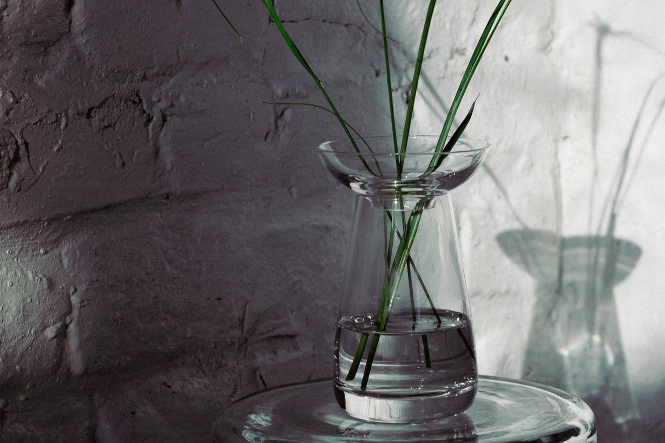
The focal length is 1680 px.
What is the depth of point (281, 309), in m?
0.824
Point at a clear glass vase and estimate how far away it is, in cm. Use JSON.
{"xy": [404, 281], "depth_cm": 71.3}
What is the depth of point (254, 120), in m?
0.813
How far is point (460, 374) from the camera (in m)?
0.713
